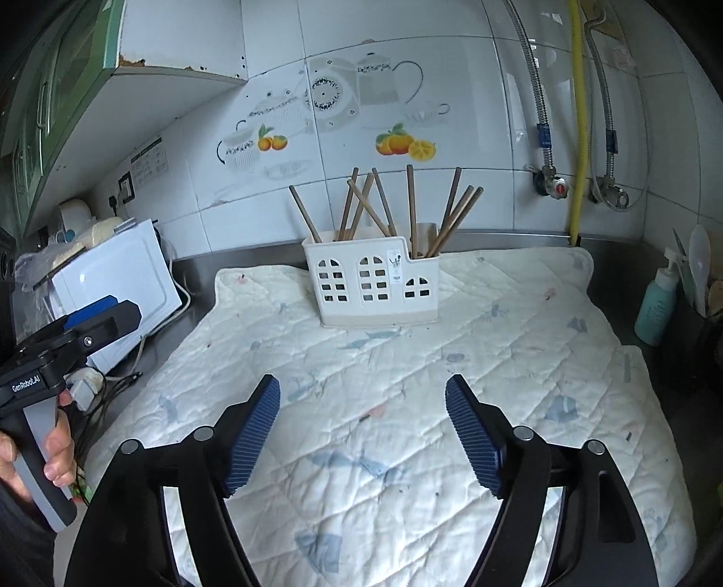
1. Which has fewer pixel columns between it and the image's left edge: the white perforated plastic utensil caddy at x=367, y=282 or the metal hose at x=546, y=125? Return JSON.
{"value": "the white perforated plastic utensil caddy"}
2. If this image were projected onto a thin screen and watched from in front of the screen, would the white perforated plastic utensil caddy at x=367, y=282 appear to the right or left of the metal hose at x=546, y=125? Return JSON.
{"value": "left"}
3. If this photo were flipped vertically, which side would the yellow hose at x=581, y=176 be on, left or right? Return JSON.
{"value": "right"}
